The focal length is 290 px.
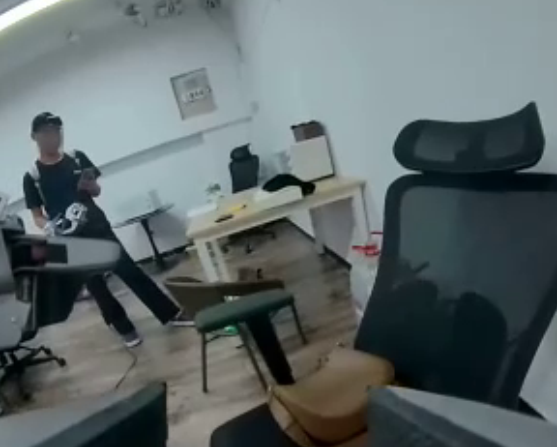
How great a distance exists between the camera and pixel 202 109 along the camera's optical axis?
3708 mm

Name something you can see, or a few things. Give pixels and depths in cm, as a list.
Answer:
- bag (322,409): 56.3 cm

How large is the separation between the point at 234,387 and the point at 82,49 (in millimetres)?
4388

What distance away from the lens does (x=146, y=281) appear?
198.8 cm

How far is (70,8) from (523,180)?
4270 millimetres

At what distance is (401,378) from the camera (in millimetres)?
671

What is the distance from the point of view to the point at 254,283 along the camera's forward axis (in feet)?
3.591

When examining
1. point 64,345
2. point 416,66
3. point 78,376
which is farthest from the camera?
point 64,345

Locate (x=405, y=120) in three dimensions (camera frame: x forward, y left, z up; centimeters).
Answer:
(114.4, -52.7, 42.9)

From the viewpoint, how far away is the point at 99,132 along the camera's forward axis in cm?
342.5

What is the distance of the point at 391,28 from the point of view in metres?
1.007

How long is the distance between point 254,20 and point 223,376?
303.6 cm

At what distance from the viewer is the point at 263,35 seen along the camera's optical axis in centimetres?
244.3

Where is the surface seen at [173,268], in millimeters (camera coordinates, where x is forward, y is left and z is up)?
(3470, 1321, -551)

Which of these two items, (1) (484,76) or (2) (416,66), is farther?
(2) (416,66)

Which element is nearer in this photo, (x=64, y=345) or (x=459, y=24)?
(x=459, y=24)

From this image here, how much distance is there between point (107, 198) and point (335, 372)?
3.939 metres

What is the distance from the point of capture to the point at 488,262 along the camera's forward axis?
22.23 inches
